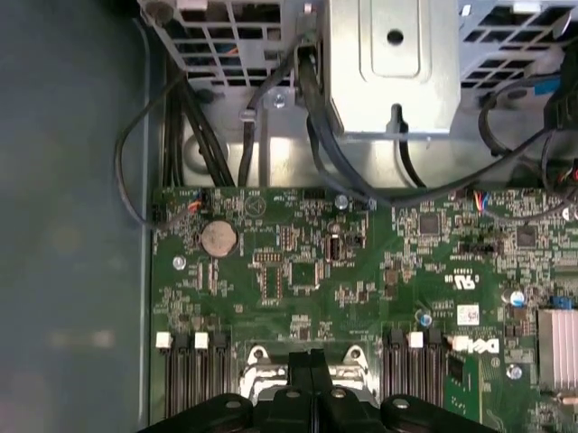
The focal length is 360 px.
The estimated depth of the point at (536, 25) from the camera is fifteen centimetres.
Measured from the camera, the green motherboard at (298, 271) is twenty-one centimetres away.
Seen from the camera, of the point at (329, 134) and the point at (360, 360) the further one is the point at (360, 360).
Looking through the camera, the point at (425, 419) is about ten centimetres away.
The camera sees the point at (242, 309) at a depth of twenty-one centimetres.
